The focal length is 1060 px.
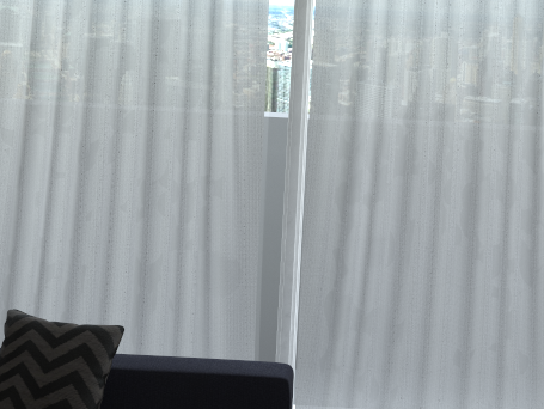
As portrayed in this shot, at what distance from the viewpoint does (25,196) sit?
171 inches

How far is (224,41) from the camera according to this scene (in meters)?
4.24

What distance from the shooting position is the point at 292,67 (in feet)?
14.1

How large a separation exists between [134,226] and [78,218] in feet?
0.74

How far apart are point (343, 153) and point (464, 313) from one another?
789mm

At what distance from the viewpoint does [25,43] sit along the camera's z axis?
433 cm

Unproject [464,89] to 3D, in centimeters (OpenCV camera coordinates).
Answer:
(77, -45, 415)

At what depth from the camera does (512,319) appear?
4.28 meters

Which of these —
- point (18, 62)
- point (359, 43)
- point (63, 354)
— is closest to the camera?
point (63, 354)

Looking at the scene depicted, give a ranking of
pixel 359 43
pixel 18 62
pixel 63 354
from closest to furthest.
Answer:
pixel 63 354 → pixel 359 43 → pixel 18 62

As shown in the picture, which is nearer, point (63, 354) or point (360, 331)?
point (63, 354)

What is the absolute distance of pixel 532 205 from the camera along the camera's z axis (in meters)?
4.14

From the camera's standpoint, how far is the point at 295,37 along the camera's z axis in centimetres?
428

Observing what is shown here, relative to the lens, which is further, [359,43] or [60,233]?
[60,233]

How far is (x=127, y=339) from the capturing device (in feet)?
14.7

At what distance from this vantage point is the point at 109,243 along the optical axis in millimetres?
4372

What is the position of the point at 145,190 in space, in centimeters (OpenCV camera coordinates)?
(-50, -6, 431)

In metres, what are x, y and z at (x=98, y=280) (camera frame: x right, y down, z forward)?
(-0.69, 0.29, 4.42)

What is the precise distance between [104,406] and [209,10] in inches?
60.0

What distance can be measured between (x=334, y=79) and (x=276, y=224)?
0.66 metres

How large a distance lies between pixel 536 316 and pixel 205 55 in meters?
1.67

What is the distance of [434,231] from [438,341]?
0.45 m

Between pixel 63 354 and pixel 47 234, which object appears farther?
pixel 47 234
